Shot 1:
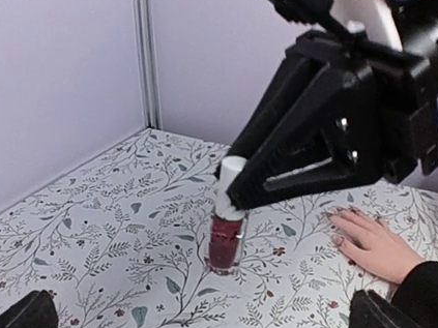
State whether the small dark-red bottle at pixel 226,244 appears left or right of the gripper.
right
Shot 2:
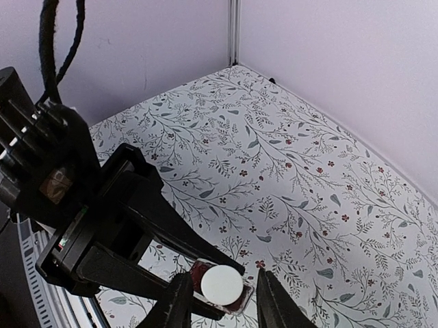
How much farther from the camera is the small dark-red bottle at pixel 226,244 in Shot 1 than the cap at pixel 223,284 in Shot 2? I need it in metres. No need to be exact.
0.11 meters
